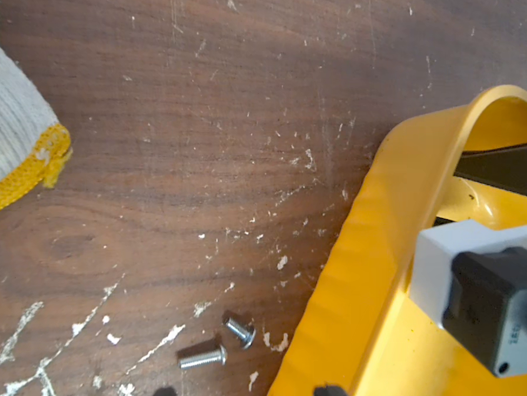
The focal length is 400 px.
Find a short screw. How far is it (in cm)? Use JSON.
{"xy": [216, 355], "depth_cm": 19.5}
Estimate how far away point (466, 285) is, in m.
0.129
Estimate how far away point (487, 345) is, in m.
0.122
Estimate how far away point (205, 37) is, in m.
0.192
